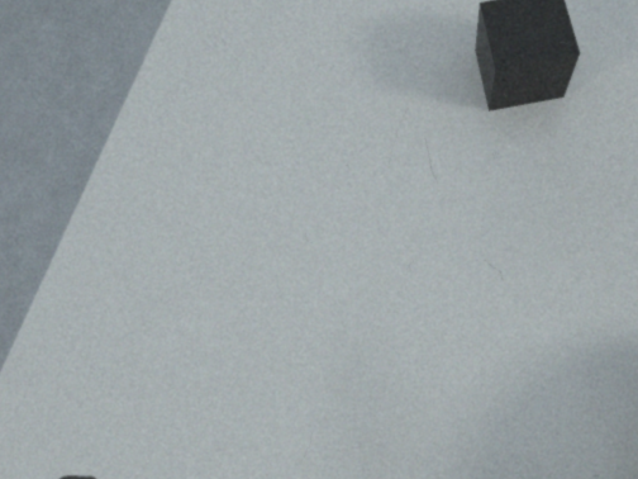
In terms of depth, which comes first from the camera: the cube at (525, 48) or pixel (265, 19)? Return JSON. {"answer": "cube at (525, 48)"}
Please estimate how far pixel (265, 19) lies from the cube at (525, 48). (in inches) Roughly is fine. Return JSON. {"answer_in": 4}
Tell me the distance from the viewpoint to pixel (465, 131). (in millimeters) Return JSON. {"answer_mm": 219}
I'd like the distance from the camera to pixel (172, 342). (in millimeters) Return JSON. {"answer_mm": 215}
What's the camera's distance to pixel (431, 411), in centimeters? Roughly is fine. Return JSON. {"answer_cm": 19}
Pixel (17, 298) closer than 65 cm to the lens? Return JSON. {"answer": false}
